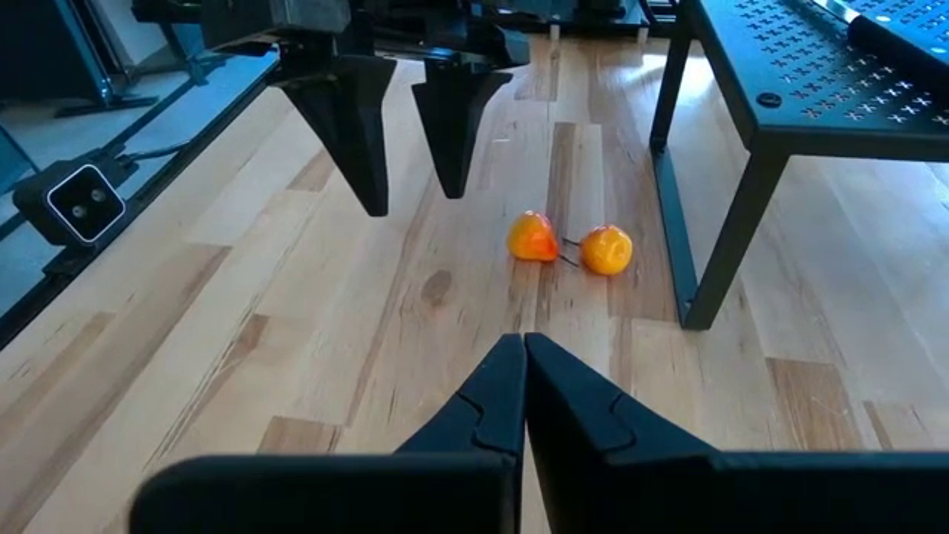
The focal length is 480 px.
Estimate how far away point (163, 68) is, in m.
2.544
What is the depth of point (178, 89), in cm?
237.0
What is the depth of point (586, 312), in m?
0.297
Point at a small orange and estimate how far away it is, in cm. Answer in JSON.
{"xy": [608, 244], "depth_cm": 30.4}
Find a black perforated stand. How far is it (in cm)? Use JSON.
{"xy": [822, 103], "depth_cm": 20.0}
